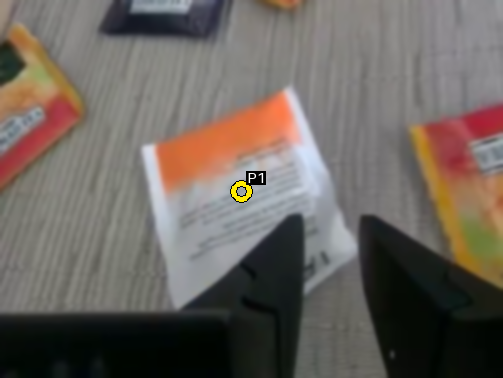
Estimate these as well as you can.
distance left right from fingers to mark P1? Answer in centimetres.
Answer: left by 3.3 centimeters
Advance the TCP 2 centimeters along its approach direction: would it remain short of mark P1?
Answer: yep
